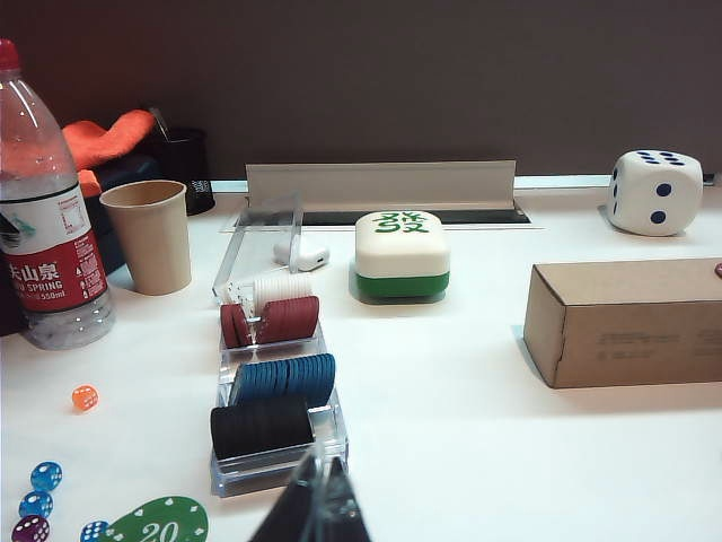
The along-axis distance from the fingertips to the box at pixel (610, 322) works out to 0.22 m.
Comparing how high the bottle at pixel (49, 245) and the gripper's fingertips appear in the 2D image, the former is higher.
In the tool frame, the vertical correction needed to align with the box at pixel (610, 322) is 0.11 m down.
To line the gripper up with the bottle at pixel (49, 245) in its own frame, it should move 0.23 m left and 0.09 m down.
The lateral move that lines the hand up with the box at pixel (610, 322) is 0.17 m right.
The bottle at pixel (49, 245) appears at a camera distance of 0.38 m.
